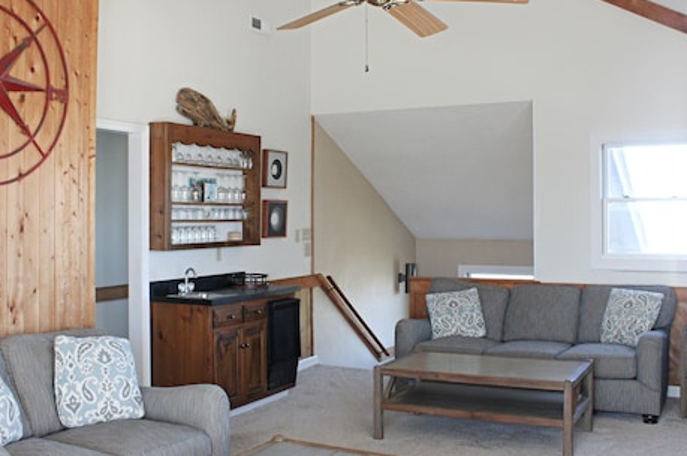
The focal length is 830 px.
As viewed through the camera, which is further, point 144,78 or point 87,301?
point 144,78

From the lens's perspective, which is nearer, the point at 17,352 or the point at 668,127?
the point at 17,352

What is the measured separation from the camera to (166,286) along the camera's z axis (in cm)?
621

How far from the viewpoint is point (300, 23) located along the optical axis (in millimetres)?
4637

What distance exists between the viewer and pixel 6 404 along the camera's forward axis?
12.2 feet

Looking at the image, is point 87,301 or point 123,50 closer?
point 87,301

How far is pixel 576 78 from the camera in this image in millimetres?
7197

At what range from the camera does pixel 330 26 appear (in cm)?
821

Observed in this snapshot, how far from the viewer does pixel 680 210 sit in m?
6.96

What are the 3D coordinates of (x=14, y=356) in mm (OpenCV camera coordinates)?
(-1625, 635, 4046)

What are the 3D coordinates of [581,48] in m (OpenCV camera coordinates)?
(2.04, -1.54, 7.16)

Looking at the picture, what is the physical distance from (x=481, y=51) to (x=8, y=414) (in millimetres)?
5334

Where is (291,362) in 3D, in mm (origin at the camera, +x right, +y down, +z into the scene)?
(-431, 1102, 6805)

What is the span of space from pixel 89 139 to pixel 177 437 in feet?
6.21

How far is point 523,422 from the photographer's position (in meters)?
5.19

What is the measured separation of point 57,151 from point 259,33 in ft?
10.6

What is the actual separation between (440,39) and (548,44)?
3.27ft

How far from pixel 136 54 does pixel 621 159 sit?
4110 mm

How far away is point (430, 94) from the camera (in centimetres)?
776

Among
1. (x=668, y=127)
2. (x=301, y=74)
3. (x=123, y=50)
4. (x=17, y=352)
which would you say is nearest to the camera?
(x=17, y=352)

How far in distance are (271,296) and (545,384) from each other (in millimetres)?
2354

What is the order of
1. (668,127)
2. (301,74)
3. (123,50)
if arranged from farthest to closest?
1. (301,74)
2. (668,127)
3. (123,50)

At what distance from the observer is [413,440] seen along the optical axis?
551 cm
